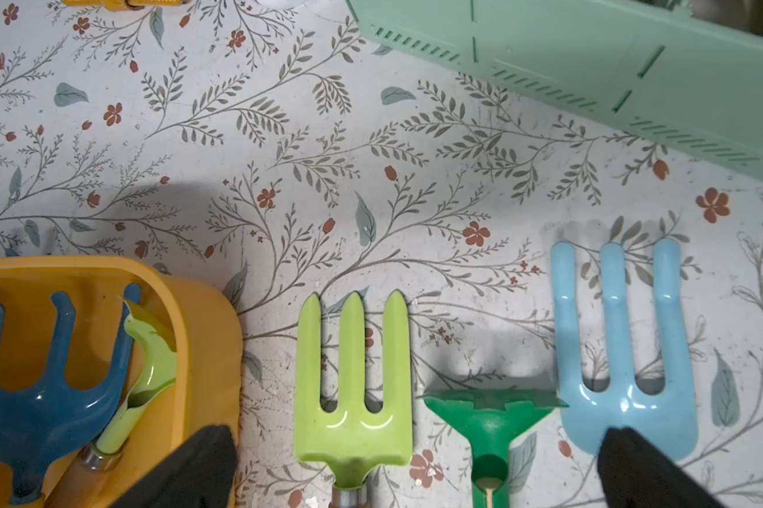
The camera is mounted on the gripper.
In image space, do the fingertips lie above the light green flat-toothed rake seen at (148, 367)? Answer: no
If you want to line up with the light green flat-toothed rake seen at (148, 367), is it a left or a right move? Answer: left
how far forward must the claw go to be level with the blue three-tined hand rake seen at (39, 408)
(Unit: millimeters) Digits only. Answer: 104
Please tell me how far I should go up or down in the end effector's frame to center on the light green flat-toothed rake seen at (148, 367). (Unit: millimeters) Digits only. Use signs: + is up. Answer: -97
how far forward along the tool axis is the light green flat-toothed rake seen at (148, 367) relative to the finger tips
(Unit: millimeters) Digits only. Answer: 119
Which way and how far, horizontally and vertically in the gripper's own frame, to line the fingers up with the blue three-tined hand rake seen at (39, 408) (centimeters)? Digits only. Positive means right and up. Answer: (-23.8, -11.4)
